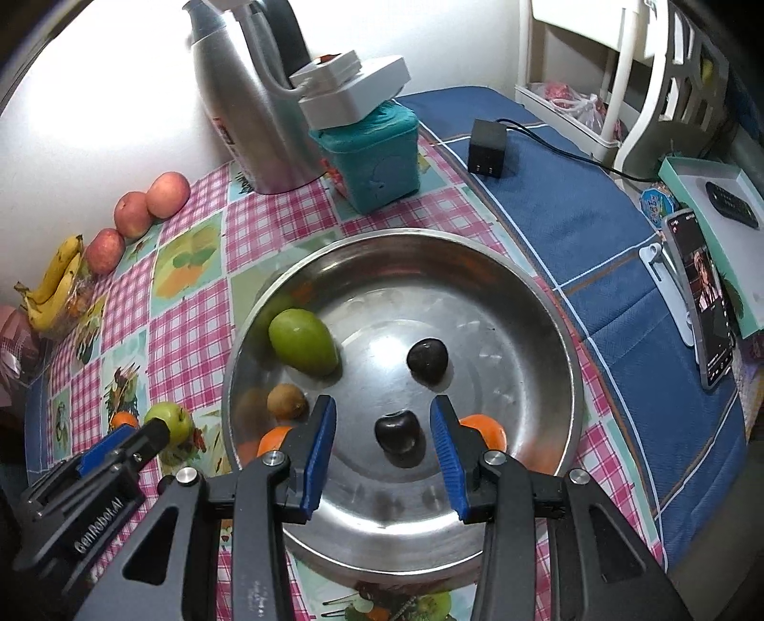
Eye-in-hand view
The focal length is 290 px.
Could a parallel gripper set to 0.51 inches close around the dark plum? no
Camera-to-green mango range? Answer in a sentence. It's roughly 7.4 inches from the lens.
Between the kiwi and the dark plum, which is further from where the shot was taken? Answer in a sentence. The kiwi is the farther one.
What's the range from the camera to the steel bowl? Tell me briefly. Close to 6.6 inches.
